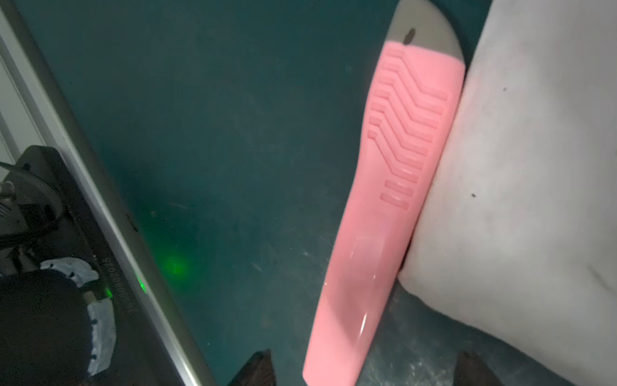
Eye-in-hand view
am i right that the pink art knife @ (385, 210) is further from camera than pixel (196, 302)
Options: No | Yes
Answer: No
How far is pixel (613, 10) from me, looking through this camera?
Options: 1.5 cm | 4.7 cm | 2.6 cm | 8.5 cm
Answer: 8.5 cm
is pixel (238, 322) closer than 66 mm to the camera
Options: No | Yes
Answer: No
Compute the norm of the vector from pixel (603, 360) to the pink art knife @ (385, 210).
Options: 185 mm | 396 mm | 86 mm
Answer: 86 mm
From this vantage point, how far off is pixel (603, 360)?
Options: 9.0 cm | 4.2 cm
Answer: 9.0 cm
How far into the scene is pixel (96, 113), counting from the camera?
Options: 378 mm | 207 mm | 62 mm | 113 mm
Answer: 207 mm
